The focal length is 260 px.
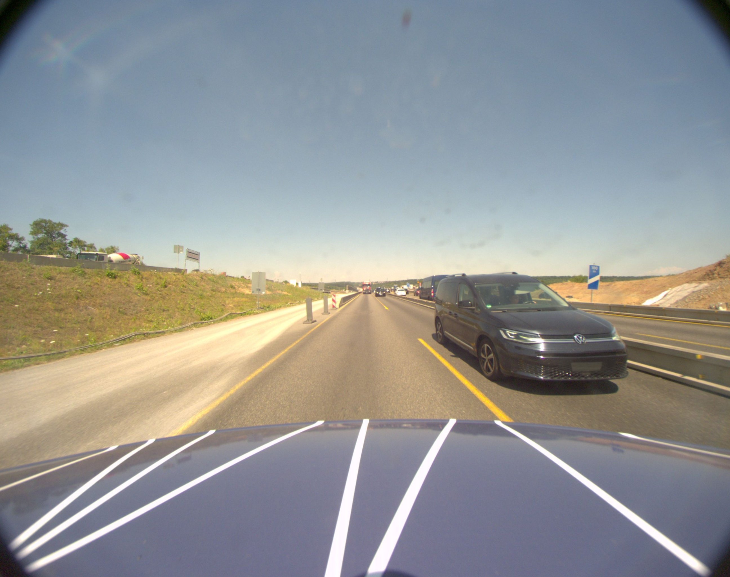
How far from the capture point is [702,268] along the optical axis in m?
39.5

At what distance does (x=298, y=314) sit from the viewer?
1793 centimetres

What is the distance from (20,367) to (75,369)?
227 centimetres

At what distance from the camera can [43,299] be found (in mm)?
11077

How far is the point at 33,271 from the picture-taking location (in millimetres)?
12219

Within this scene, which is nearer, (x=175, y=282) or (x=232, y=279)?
(x=175, y=282)

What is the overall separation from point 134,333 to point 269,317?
6.75 m

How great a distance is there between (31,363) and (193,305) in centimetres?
1282

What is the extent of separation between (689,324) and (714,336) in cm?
215

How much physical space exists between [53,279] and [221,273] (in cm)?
1845

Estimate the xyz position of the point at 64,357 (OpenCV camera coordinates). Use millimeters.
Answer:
(-8642, 1888, 7340)

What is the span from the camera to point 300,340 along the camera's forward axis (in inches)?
339

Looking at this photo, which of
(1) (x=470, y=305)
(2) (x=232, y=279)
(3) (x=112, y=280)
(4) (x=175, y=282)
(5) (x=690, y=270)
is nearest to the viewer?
(1) (x=470, y=305)

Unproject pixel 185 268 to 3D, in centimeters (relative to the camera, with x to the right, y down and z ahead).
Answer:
(-1895, -234, 2678)

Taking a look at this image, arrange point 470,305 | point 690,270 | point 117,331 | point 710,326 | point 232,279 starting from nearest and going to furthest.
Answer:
point 470,305, point 710,326, point 117,331, point 232,279, point 690,270

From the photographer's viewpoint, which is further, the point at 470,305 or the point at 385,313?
the point at 385,313

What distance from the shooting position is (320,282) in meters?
56.6

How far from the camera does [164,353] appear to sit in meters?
7.54

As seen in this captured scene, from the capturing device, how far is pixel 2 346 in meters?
8.06

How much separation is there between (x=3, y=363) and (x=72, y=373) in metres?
4.05

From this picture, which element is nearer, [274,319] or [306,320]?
[306,320]

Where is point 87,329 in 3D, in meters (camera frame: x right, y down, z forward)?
(-11.81, 1.61, 10.84)

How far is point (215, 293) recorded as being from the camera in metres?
23.5
